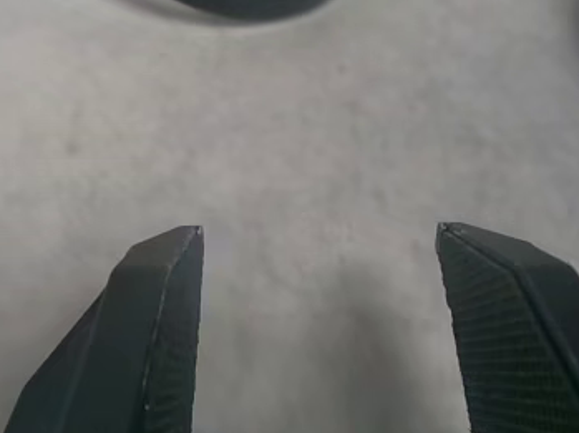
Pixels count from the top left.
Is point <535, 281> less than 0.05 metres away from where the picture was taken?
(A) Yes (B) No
(B)
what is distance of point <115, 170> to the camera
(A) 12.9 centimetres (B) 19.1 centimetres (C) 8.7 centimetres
(A)
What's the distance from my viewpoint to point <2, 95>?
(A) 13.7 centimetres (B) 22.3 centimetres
(A)
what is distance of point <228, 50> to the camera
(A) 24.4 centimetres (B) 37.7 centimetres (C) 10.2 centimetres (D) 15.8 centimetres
(D)
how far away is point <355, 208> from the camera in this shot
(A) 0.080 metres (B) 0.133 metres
(B)
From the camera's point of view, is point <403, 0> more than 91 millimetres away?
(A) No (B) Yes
(B)
